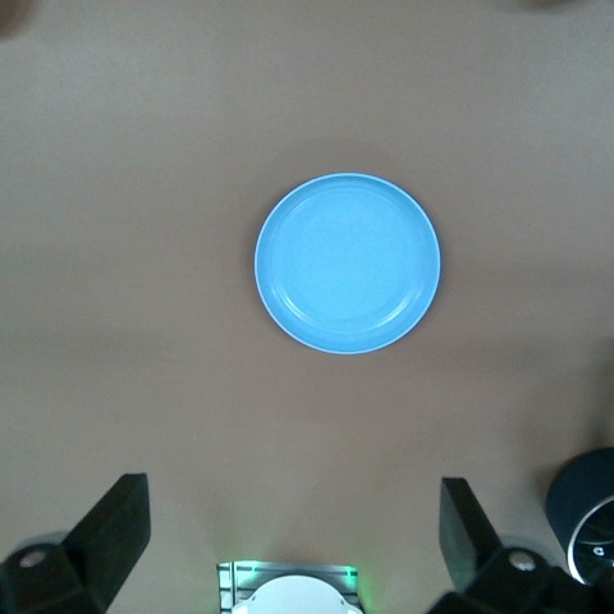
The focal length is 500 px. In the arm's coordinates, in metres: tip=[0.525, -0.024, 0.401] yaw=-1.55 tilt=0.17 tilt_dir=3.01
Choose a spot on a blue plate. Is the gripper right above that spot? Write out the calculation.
Blue plate: pixel (347, 255)
Going straight down, the gripper lands at: (327, 260)
Offset right in the image ≈ 0.022 m
Offset up in the image ≈ 0.006 m
Image right, in the arm's axes = (cos(yaw), sin(yaw)) = (cos(-1.55), sin(-1.55)) = (0.021, -1.000)
Image up, in the arm's axes = (-sin(yaw), cos(yaw)) = (1.000, 0.021)
Move = offset right · image right + offset up · image up = 0.022 · (0.021, -1.000) + 0.006 · (1.000, 0.021) = (0.006, -0.022) m
Target = tip + move = (0.525, -0.024) + (0.006, -0.022) = (0.531, -0.046) m
Distance to move = √(0.006² + (-0.022)²) = 0.023 m
Lined up (within 0.02 m)? 0.023 ≥ 0.02, so no
